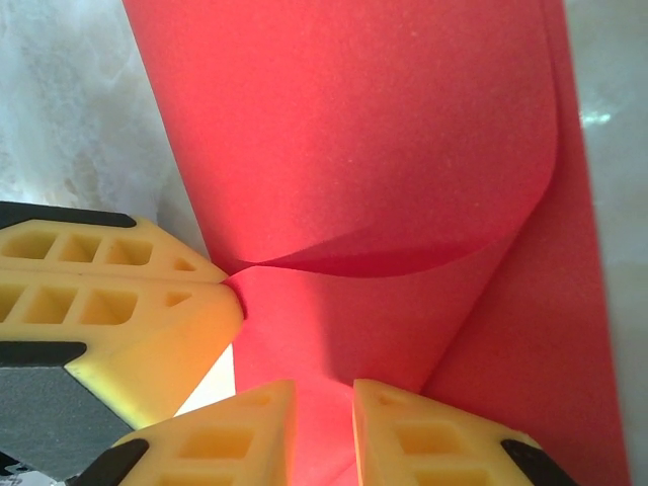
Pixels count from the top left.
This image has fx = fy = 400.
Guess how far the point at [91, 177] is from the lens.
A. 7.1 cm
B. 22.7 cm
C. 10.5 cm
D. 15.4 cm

D. 15.4 cm

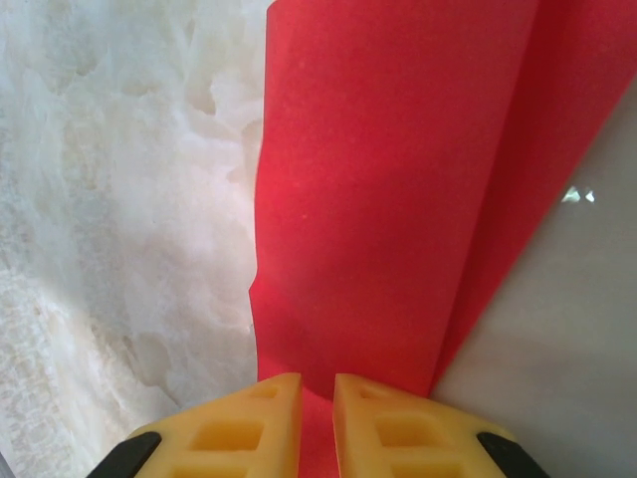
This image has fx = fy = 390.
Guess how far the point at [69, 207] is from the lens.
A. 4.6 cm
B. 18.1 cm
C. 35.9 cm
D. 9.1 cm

B. 18.1 cm

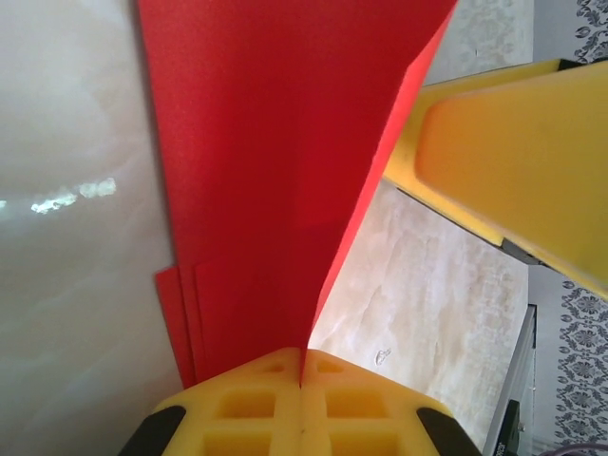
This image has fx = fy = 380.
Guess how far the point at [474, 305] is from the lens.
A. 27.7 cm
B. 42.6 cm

A. 27.7 cm

